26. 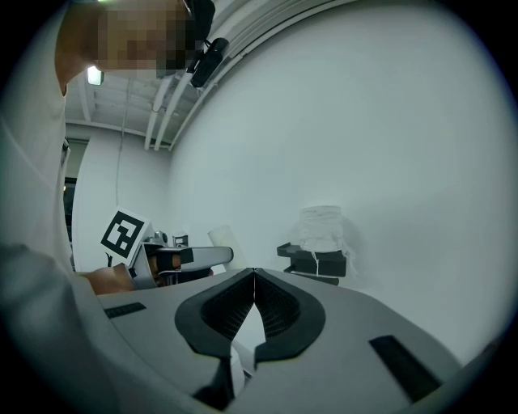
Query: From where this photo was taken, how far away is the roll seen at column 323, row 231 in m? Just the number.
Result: 0.232
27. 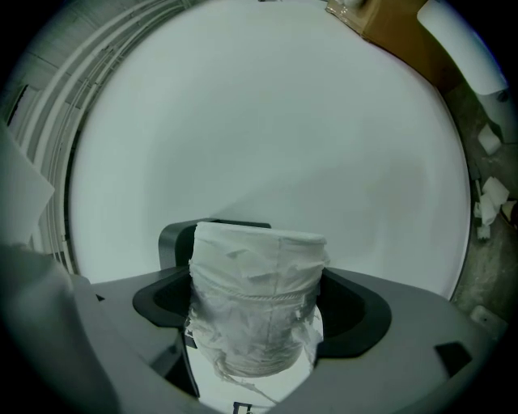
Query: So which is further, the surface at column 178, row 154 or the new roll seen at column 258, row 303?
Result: surface at column 178, row 154
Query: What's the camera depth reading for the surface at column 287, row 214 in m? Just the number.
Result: 0.160
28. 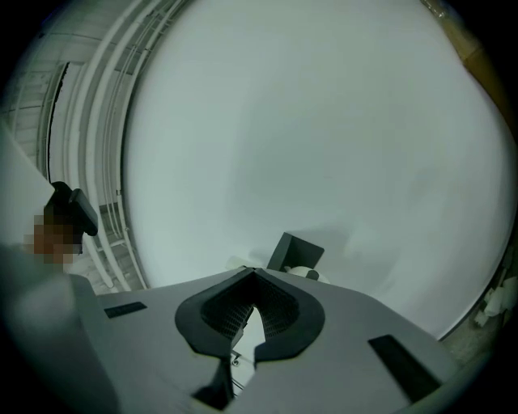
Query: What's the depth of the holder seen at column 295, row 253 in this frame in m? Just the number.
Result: 0.252
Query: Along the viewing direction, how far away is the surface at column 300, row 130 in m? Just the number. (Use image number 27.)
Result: 0.158
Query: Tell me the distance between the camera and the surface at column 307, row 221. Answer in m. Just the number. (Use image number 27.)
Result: 0.158
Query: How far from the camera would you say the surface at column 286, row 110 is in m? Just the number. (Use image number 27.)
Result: 0.159
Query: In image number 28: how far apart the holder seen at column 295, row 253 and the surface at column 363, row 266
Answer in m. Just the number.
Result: 0.152
